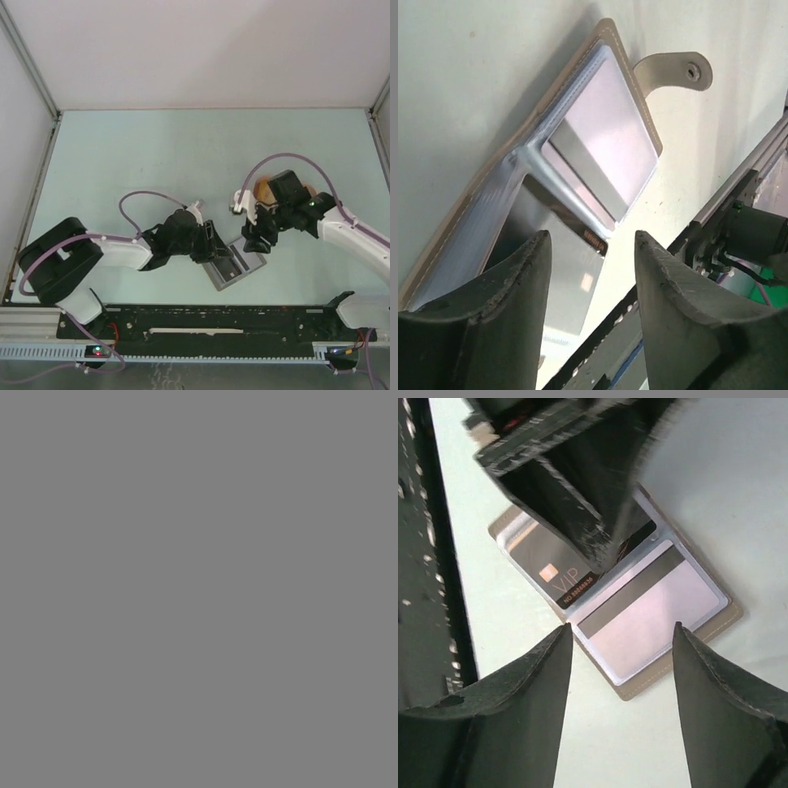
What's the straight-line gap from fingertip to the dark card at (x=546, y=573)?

The dark card at (x=546, y=573) is located 10.2 centimetres from the end effector's fingertips.

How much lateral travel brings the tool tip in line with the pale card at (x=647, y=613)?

To be in line with the pale card at (x=647, y=613), the fingertips should slide 1.7 centimetres right.

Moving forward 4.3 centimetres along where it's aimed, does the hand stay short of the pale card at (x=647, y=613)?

Yes

